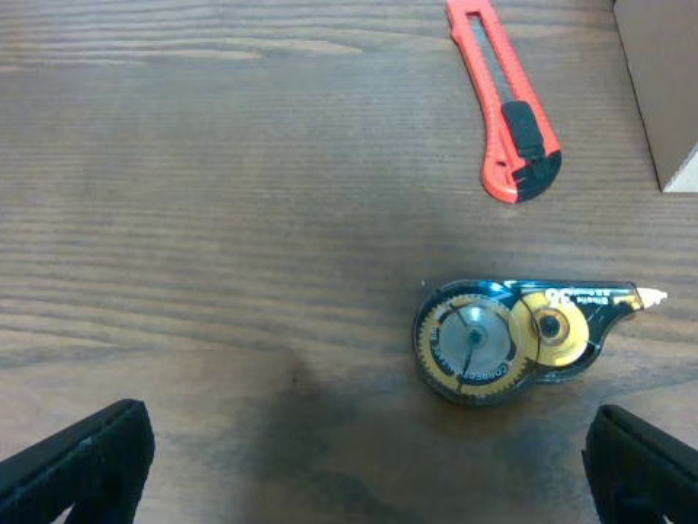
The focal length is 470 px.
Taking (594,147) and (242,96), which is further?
(242,96)

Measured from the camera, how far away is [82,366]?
22.3cm

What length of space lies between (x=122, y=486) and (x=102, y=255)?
0.631 ft

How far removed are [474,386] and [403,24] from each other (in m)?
0.272

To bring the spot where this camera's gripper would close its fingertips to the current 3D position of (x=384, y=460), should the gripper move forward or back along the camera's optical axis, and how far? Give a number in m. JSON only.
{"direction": "forward", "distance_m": 0.084}

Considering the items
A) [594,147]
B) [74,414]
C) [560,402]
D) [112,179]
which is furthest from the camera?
[112,179]

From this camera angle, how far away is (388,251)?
231 millimetres

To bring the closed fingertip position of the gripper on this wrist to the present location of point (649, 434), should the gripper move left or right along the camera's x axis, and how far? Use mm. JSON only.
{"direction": "right", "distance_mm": 48}

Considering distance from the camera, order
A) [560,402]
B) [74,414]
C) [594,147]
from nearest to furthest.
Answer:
[560,402] → [74,414] → [594,147]

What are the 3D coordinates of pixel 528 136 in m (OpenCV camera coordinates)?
(0.089, -0.062, 0.230)

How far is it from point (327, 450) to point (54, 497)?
0.123 m

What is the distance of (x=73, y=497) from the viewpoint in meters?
0.078

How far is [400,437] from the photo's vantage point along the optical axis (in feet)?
0.599

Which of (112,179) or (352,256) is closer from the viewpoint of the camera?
(352,256)

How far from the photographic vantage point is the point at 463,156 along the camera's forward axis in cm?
25.8

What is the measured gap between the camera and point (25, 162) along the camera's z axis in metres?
0.314

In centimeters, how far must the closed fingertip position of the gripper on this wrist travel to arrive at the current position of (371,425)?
9.7

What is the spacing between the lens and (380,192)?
0.828 ft

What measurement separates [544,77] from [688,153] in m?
0.113

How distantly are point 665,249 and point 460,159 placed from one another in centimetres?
10.9

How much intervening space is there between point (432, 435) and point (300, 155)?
0.173 meters

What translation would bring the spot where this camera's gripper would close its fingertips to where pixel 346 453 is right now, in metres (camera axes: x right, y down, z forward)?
(-0.004, 0.040, 0.088)

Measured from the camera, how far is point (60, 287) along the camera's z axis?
25.0 cm

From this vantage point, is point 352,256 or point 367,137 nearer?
point 352,256

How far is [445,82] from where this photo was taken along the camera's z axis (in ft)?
0.966

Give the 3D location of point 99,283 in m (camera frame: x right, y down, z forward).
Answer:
(-0.129, 0.011, 0.248)

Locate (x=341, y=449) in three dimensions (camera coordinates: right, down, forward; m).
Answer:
(-0.003, 0.073, 0.184)
